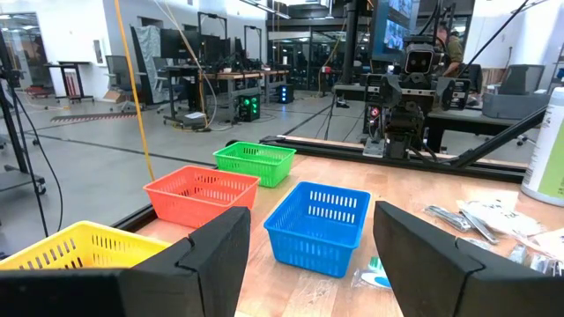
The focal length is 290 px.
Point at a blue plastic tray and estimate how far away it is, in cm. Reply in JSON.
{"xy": [314, 224], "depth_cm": 44.6}
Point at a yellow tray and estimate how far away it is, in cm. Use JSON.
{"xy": [91, 246], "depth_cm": 33.8}
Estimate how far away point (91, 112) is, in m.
5.024
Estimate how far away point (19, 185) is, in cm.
222.3
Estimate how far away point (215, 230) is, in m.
0.079
